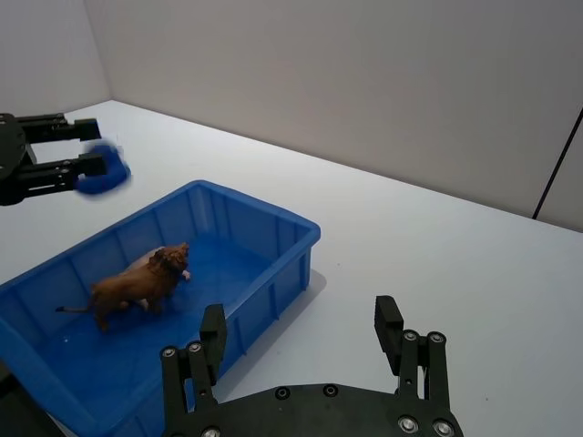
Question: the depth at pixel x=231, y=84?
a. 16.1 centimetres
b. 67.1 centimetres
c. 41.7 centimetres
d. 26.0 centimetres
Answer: b

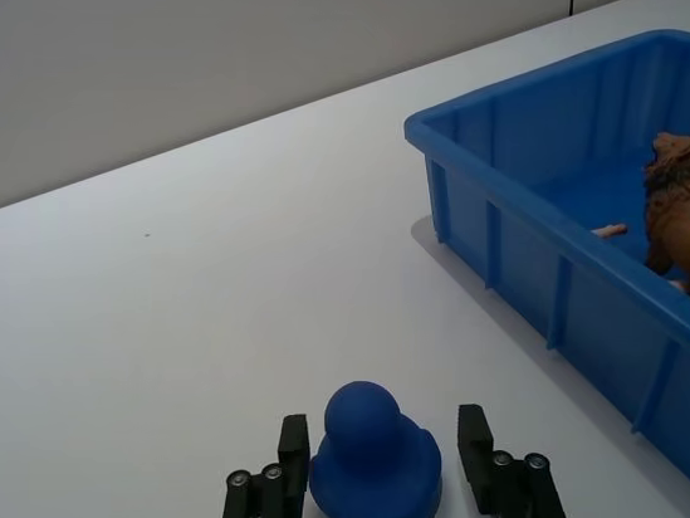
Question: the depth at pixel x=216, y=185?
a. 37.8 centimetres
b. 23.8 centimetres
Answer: a

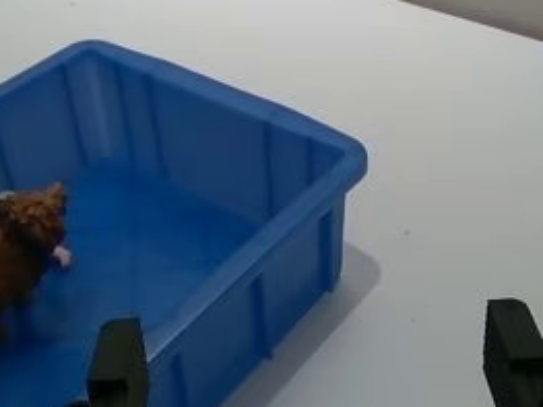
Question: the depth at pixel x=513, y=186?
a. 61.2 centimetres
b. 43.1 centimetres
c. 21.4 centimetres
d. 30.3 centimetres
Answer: b

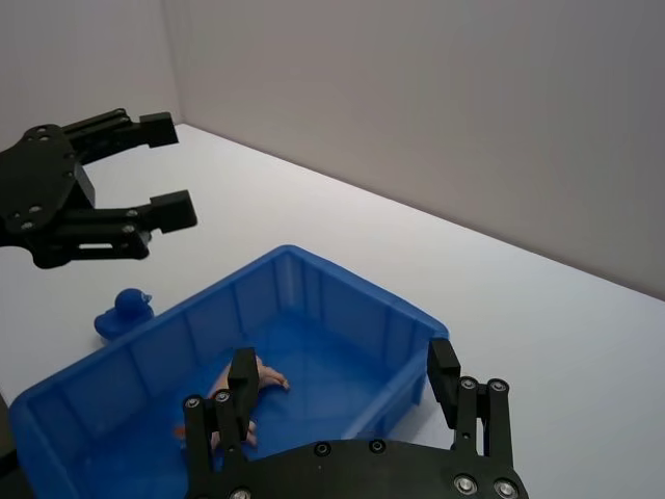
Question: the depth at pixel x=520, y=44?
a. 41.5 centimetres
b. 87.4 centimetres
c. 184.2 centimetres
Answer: a

